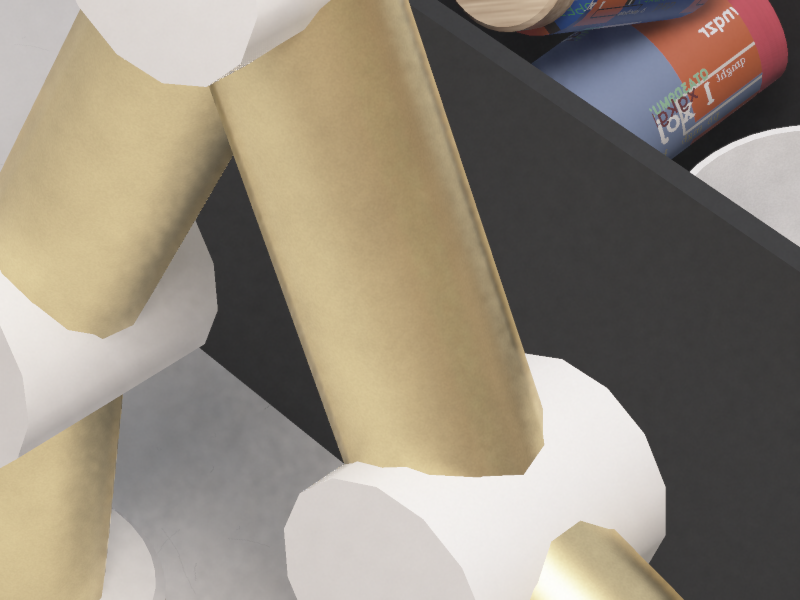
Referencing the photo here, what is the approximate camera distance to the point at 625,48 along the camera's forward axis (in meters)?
1.25

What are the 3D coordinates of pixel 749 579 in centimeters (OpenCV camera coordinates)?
(12.3, 9.8, 109.3)

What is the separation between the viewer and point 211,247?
4.108 ft

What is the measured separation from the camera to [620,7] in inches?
47.08

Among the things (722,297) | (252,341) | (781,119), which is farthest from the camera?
(781,119)

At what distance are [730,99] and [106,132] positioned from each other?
413 millimetres

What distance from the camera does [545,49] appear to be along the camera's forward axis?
1405 millimetres

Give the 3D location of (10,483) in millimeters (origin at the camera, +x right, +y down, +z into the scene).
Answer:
(-132, 62, 1054)

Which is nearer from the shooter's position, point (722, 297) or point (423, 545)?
point (423, 545)

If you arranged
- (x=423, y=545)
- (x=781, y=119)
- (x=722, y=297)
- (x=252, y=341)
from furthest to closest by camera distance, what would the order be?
(x=781, y=119) > (x=252, y=341) > (x=722, y=297) > (x=423, y=545)

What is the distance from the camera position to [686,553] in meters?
1.11

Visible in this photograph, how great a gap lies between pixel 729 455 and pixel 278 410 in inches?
9.75

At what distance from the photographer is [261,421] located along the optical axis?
49.46 inches

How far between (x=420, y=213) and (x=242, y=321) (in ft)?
1.21

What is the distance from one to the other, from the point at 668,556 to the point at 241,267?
22.7 centimetres

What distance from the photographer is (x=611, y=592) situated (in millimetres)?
922

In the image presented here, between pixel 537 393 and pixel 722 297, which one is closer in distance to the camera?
pixel 537 393

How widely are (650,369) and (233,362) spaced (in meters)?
0.24

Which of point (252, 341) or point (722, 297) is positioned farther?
point (252, 341)

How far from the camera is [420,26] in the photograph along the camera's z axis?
110.7 cm

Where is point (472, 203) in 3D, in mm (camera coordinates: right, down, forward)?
(21, -28, 920)

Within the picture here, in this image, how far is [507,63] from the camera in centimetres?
108.6

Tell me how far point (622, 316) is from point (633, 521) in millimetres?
148
